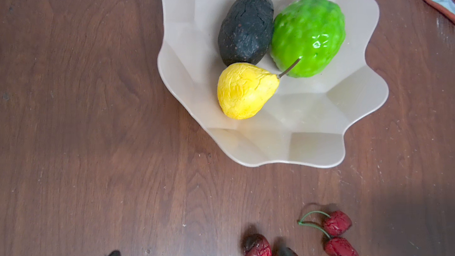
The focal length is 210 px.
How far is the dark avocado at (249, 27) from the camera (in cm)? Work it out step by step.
Actual span ≈ 5.4 cm
Edges: (223, 20), (272, 34)
Apparent span = √((272 - 223)² + (34 - 20)²) = 51 px
Distance from the camera = focal length · actual span / apparent span = 210 · 5.4 / 51 = 22.2 cm
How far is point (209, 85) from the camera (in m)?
0.241
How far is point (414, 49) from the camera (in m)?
0.341
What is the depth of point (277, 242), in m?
0.254
